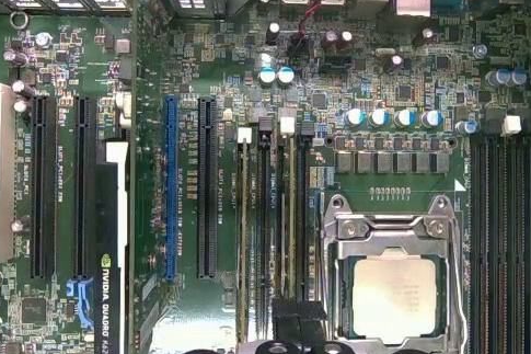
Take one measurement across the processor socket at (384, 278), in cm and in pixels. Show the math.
Physical size ~ 7.6 cm
Endpoints: (318, 278), (461, 279)
Size in the image = sqrt((461 - 318)**2 + (279 - 278)**2) = 143 px
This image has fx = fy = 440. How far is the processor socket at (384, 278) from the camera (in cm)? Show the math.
Distance from the camera = focal length * physical size / size in the image = 440 * 7.6 / 143 = 23.4 cm
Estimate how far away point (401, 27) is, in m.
0.22
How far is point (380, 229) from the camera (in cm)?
22.4
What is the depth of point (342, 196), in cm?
22.6
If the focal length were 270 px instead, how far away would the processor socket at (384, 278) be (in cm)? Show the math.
Distance from the camera = focal length * physical size / size in the image = 270 * 7.6 / 143 = 14.3 cm
